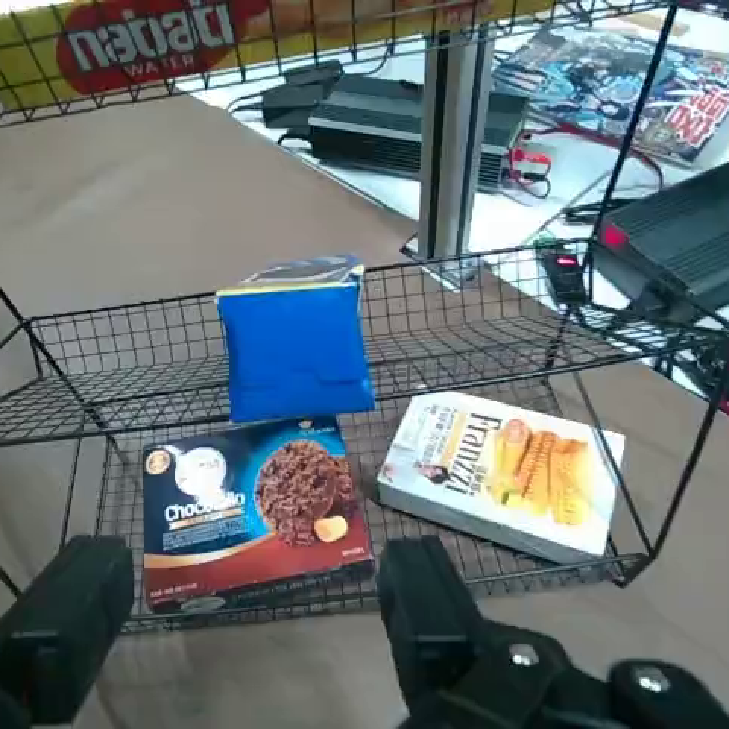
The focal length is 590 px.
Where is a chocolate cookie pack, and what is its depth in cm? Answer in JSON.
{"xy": [251, 508], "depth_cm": 42.1}
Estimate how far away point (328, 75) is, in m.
0.866
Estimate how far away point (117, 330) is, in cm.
62.9
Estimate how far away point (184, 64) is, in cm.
20.0
